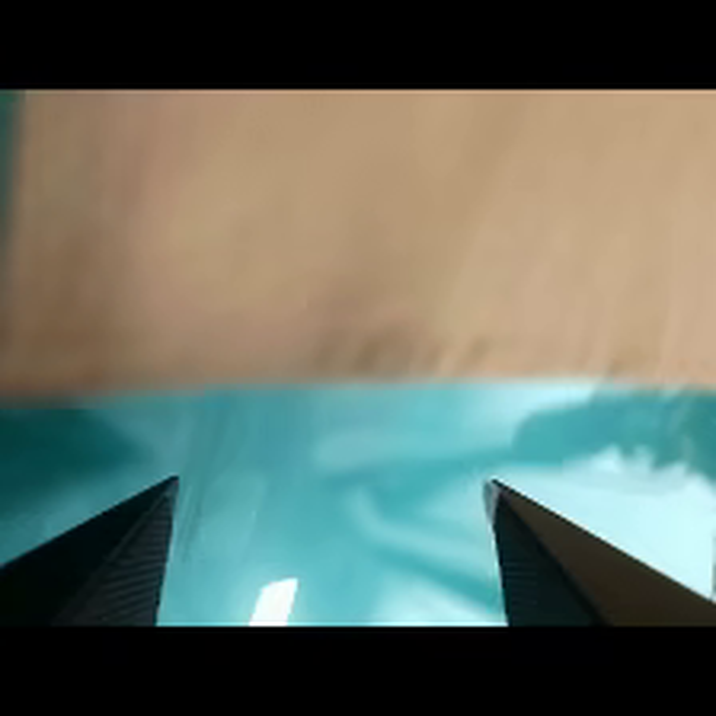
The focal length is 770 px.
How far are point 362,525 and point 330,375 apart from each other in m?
0.060

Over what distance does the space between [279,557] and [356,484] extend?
3.1cm

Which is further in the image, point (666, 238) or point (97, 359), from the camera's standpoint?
point (666, 238)

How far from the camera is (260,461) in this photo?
200mm

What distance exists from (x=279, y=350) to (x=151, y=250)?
0.144ft

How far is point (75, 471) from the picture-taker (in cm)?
16.8

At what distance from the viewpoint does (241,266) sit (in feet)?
0.555

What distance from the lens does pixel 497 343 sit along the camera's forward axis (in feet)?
0.775

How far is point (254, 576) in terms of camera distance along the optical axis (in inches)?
8.60

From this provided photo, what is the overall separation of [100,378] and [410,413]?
98 millimetres

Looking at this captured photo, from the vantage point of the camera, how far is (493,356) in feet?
0.782

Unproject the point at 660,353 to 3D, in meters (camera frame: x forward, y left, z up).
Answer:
(0.298, -0.127, 0.007)

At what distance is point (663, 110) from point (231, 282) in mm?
148

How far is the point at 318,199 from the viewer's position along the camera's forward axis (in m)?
0.173

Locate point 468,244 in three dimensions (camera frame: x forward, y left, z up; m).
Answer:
(0.209, -0.037, 0.034)

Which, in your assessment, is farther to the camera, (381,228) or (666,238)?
(666,238)

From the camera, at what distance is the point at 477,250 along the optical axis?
0.212 m

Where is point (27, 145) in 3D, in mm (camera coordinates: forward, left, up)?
(133, 53, 39)

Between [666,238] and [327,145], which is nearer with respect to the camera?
[327,145]

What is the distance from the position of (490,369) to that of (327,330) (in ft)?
0.229

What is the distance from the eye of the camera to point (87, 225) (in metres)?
0.145
